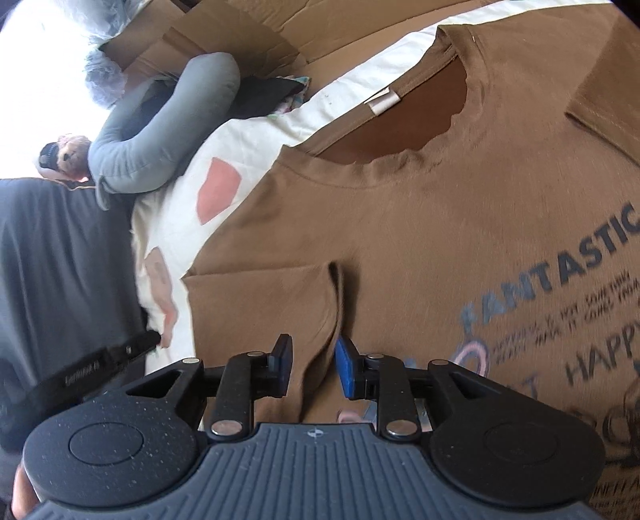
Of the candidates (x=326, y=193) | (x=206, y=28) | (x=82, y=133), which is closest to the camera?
(x=326, y=193)

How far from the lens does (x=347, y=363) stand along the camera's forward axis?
0.103 m

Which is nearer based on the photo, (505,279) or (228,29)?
(505,279)

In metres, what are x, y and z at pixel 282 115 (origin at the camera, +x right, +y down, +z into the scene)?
(-0.043, -0.183, 0.313)

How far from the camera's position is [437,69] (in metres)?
0.185

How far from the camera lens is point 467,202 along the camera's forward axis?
15.1 centimetres

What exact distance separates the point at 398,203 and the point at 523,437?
15.7 centimetres

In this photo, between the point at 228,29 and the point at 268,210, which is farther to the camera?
the point at 228,29

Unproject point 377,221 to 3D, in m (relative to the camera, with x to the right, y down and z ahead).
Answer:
(0.038, -0.034, 0.190)

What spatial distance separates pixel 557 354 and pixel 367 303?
0.116 metres

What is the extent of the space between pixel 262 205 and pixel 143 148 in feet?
0.686

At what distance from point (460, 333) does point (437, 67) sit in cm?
20.3

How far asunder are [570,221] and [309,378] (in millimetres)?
184

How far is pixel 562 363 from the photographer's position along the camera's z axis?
0.317ft

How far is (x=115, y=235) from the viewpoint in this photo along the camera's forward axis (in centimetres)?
39.6

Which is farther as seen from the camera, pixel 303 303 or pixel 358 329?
pixel 303 303

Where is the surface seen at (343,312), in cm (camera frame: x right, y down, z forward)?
(1.6, 2.5, 19.3)

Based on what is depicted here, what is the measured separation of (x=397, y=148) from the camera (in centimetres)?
19.5

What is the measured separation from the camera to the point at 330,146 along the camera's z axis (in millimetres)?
244

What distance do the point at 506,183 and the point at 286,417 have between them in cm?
20.3

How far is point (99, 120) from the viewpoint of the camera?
0.426 metres

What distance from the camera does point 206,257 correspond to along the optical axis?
0.946ft

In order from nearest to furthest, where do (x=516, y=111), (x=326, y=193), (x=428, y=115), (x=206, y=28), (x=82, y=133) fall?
(x=516, y=111)
(x=428, y=115)
(x=326, y=193)
(x=206, y=28)
(x=82, y=133)
